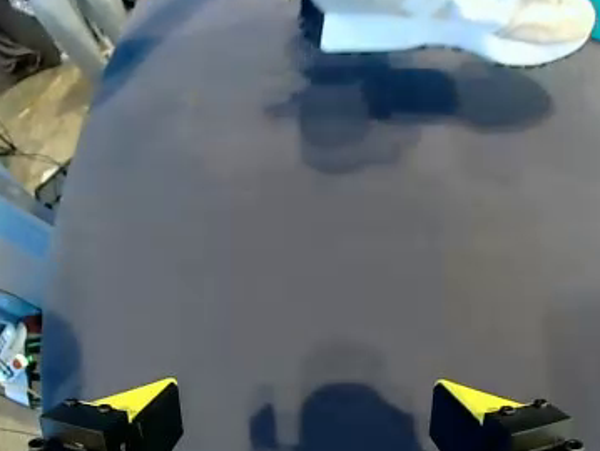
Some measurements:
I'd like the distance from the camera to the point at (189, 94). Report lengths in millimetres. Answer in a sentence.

The photo places the point at (189, 94) at a depth of 394 mm.

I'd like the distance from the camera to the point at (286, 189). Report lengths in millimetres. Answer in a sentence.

The photo places the point at (286, 189) at a depth of 321 mm.

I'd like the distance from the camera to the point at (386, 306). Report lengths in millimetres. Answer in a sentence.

The photo places the point at (386, 306) at a depth of 268 mm.

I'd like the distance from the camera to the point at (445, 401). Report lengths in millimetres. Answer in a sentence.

The photo places the point at (445, 401) at a depth of 90 mm.

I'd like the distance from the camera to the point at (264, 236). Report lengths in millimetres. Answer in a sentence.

The photo places the point at (264, 236) at a depth of 306 mm.

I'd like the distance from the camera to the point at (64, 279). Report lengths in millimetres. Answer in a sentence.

The photo places the point at (64, 279) at a depth of 319 mm.

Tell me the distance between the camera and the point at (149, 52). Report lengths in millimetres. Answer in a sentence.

In this image, the depth of the point at (149, 52) is roughly 450 mm.

